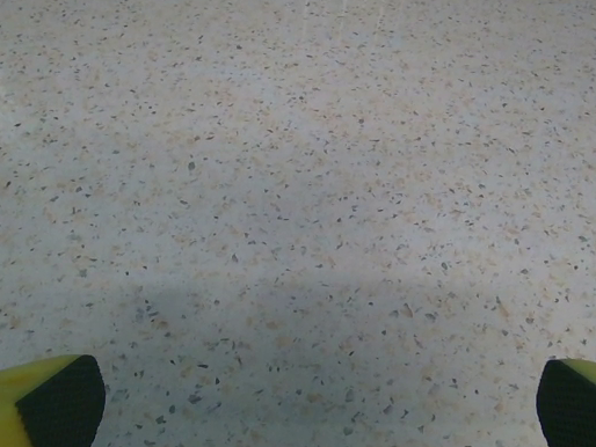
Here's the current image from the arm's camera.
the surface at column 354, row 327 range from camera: 175 mm.
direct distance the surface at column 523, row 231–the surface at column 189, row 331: 156 mm.
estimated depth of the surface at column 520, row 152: 241 mm.
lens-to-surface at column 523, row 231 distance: 208 mm.
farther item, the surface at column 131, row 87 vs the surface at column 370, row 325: The surface at column 131, row 87.
